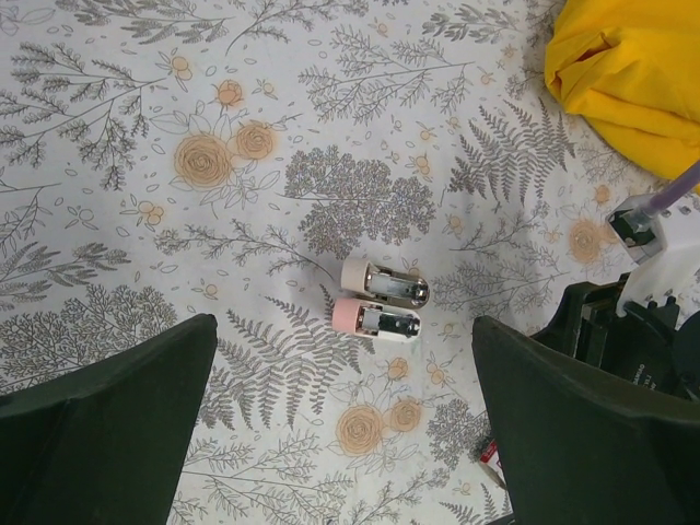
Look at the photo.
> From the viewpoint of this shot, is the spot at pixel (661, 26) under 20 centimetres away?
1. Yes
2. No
2
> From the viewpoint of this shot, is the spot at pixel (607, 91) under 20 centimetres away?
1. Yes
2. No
2
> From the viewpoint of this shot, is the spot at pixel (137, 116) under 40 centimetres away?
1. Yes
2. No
1
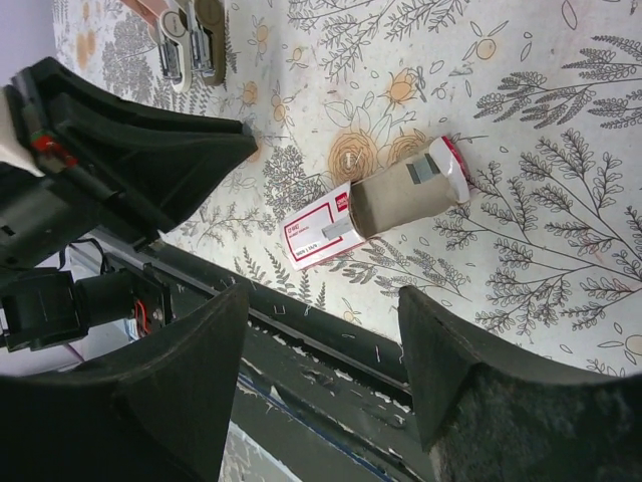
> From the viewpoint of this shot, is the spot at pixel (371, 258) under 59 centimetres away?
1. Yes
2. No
1
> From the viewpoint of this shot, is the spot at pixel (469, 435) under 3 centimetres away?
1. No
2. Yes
1
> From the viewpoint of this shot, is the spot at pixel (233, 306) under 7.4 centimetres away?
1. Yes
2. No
2
